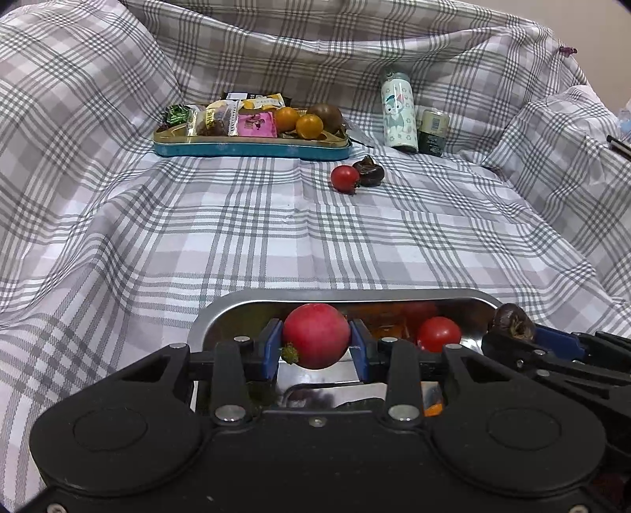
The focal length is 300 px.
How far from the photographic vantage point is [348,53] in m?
0.458

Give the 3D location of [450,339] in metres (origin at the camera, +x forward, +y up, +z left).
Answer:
(0.201, -0.062, -0.100)

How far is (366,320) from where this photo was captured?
8.49 inches

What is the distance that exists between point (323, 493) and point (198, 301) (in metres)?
0.183

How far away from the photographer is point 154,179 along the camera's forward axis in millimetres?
284

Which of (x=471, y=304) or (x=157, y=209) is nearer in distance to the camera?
(x=471, y=304)

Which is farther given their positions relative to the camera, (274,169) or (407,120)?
(407,120)

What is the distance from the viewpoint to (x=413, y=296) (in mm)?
220

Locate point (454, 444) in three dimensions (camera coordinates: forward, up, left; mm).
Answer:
(46, -38, -28)

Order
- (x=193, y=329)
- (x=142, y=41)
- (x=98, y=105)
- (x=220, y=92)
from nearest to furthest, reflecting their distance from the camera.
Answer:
(x=193, y=329)
(x=98, y=105)
(x=142, y=41)
(x=220, y=92)

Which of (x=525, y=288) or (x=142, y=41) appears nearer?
(x=525, y=288)

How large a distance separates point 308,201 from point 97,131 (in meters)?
0.322

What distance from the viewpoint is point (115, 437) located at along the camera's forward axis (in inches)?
1.67

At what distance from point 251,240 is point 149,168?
0.667 feet

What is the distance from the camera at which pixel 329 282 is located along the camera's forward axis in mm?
233

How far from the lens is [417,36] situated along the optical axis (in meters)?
0.458

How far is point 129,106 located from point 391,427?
20.52 inches

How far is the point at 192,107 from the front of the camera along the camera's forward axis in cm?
39.8

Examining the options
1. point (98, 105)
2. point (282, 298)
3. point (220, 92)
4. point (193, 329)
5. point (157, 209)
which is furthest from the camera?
point (220, 92)

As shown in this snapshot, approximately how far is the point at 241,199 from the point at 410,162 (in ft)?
1.018

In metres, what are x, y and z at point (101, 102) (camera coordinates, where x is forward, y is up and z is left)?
(0.296, 0.225, 0.316)

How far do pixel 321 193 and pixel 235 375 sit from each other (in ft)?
0.942

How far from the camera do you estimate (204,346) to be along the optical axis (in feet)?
0.533
